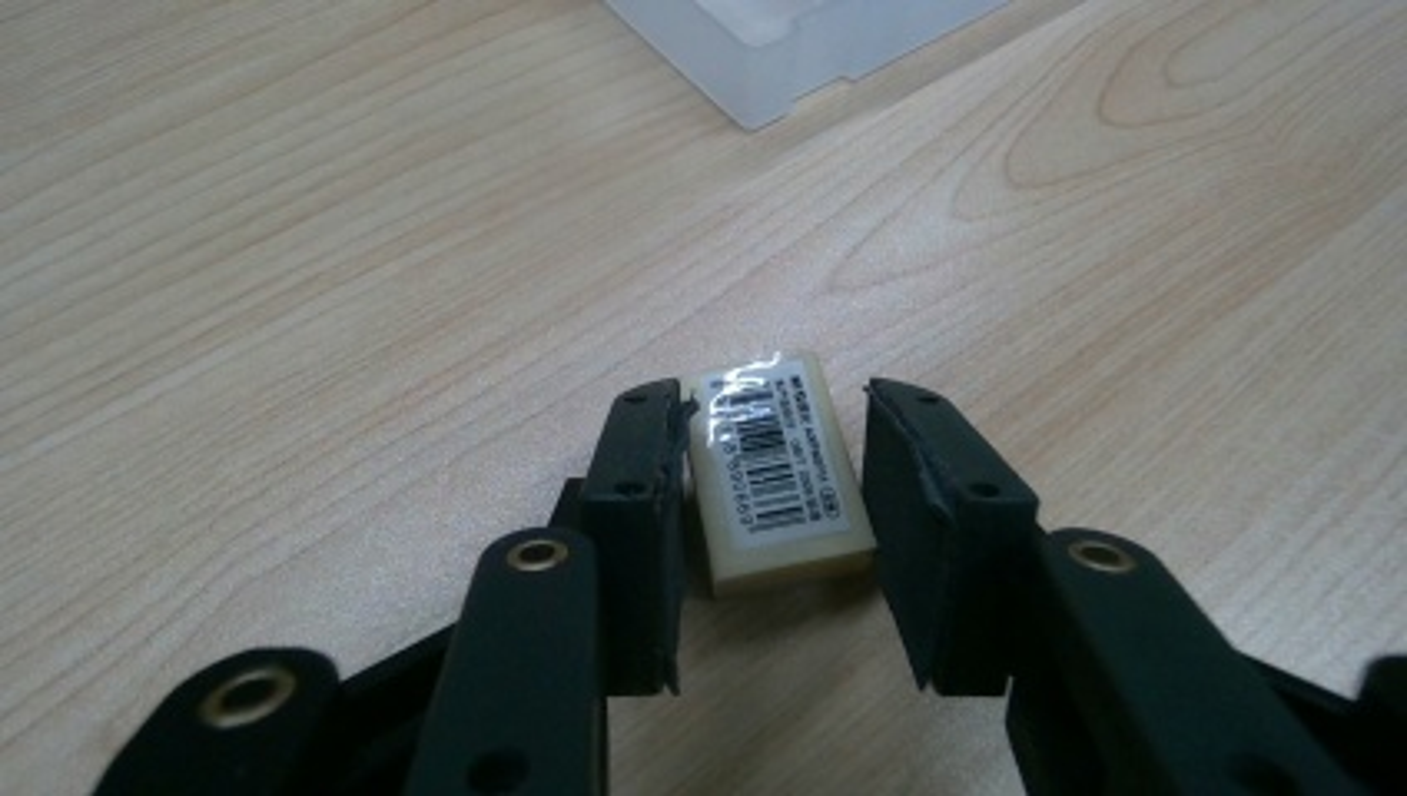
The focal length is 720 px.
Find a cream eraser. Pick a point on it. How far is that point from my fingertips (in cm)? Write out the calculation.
Where the fingertips would meet: pixel (765, 446), depth ≈ 11.4 cm
Cream eraser: pixel (784, 519), depth ≈ 8.8 cm
Forward = object depth − fingertip depth = 8.8 − 11.4 = -2.6 cm
Right of the fingertips ≈ 0.0 cm
Down from the fingertips ≈ 0.7 cm
Straight-line distance = √(forward² + right² + down²) = √((-2.6)² + 0.0² + 0.7²) = 2.7 cm
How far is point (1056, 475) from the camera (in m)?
0.114
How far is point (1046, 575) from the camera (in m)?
0.065
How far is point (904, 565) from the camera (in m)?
0.081
